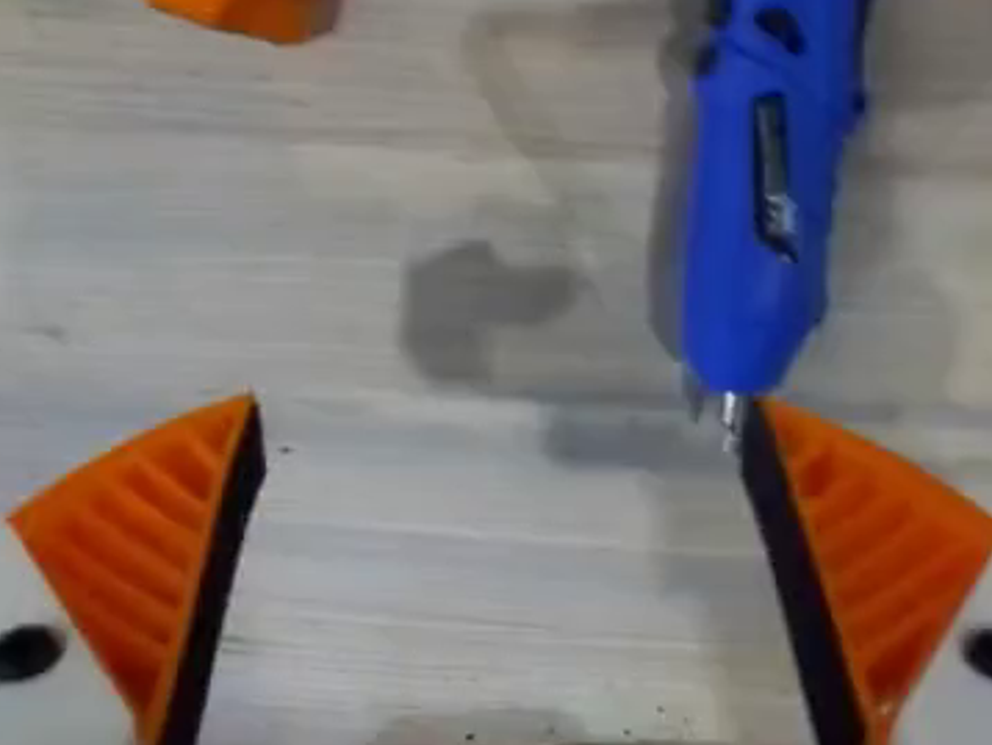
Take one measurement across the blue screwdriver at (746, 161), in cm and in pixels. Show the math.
Physical size ≈ 4.4 cm
Edges: (694, 159), (838, 167)
Size in the image = √((838 - 694)² + (167 - 159)²) = 144 px
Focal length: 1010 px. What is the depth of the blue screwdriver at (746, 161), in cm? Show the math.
Distance = focal length · physical size / size in the image = 1010 · 4.4 / 144 = 30.9 cm
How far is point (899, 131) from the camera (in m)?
0.346
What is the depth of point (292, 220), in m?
0.367
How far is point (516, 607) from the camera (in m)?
0.405
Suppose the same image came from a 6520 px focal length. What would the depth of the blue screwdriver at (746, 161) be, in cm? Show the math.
Distance = focal length · physical size / size in the image = 6520 · 4.4 / 144 = 199.2 cm
